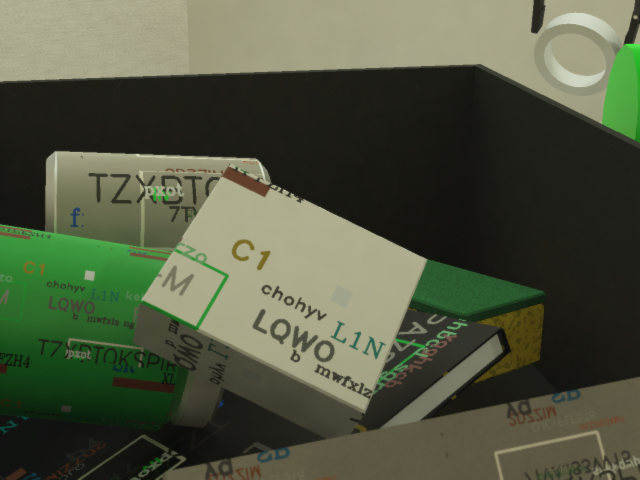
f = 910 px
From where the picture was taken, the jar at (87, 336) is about 33 centimeters away.
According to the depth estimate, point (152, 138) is 60 centimeters from the camera.
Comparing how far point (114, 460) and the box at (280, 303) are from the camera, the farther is point (114, 460).
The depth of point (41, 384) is 33 centimeters.
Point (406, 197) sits 66 centimeters from the camera.
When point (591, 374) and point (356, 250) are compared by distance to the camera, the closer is point (356, 250).
